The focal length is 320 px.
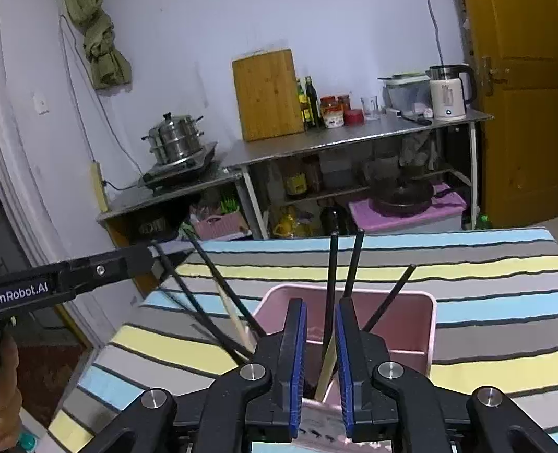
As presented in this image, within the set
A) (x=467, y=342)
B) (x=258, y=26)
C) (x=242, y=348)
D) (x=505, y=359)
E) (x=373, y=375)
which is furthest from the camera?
(x=258, y=26)

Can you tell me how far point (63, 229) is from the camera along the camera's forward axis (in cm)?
112.1

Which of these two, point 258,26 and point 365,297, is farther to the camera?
point 258,26

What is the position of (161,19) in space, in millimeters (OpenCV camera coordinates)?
(-662, -1093, 1381)

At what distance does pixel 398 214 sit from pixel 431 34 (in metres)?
1.011

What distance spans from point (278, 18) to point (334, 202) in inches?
40.29

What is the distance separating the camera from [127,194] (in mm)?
1482

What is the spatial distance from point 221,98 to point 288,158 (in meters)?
0.487

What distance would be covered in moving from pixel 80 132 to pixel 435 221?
171.0cm

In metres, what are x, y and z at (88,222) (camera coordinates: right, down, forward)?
(-0.870, -0.021, 1.284)

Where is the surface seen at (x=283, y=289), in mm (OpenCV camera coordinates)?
(4, 58, 291)

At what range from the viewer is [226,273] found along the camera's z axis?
59.7 centimetres

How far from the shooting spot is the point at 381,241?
0.569 meters

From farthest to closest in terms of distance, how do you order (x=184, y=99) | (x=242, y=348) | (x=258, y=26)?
1. (x=184, y=99)
2. (x=258, y=26)
3. (x=242, y=348)

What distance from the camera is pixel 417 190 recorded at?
1.377 meters

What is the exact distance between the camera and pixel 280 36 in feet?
4.676

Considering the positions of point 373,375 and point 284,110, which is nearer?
point 373,375

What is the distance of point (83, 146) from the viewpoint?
1.300 m

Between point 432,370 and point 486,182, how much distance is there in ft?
4.620

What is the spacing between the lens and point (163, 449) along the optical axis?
0.185ft

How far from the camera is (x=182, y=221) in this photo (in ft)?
4.920

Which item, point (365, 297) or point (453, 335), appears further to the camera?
point (453, 335)

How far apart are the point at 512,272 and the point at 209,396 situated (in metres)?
0.477
